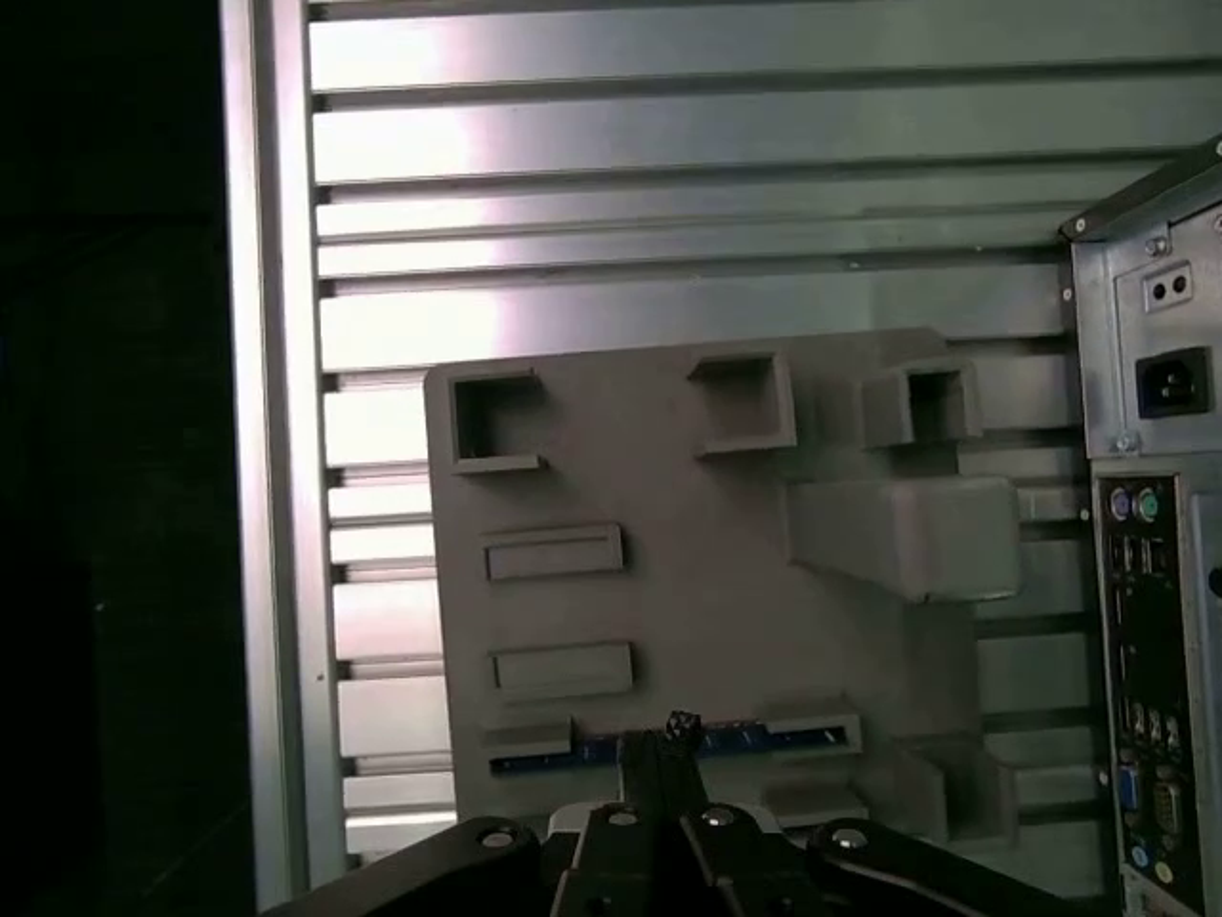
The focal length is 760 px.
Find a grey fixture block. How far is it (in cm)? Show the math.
Position in the image: (930, 539)
Endpoints: (901, 480), (905, 601)
Apparent span = sqrt((905 - 901)**2 + (601 - 480)**2) = 121 px
Actual span ~ 2.8 cm
Distance from the camera = focal length * actual span / apparent span = 760 * 2.8 / 121 = 17.6 cm
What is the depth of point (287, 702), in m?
0.307
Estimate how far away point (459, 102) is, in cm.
31.9
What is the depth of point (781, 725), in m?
0.283
